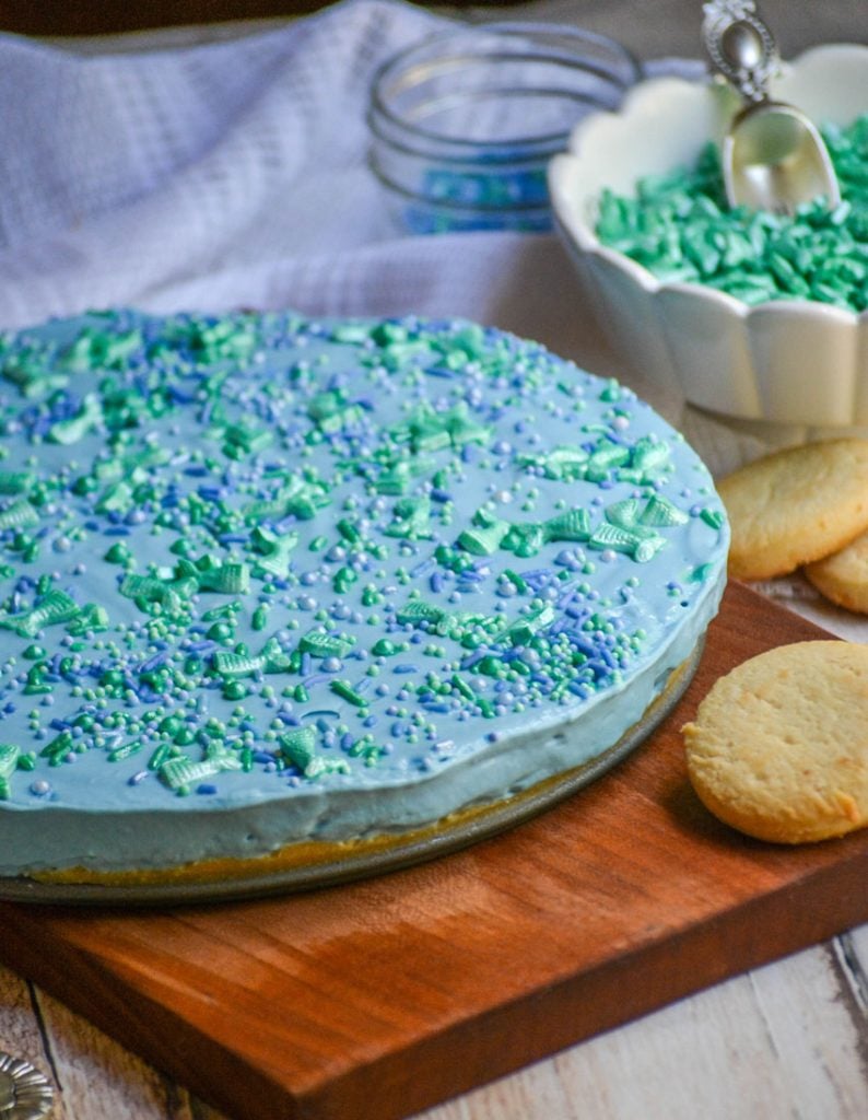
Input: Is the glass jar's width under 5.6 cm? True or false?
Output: false
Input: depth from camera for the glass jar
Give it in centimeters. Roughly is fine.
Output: ~69 cm
